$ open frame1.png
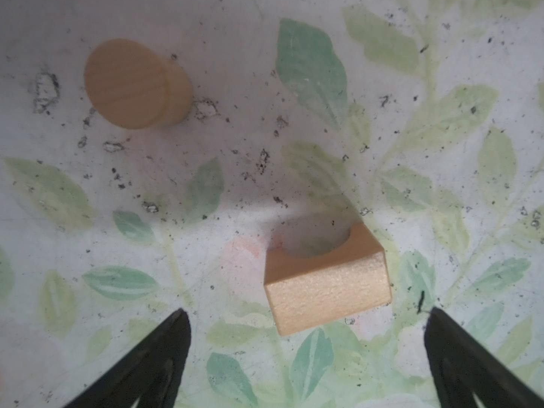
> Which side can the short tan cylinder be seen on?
Left
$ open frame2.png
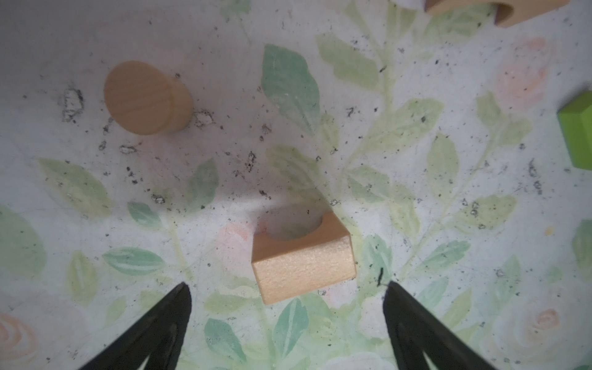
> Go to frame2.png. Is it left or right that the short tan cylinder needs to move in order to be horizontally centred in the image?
Right
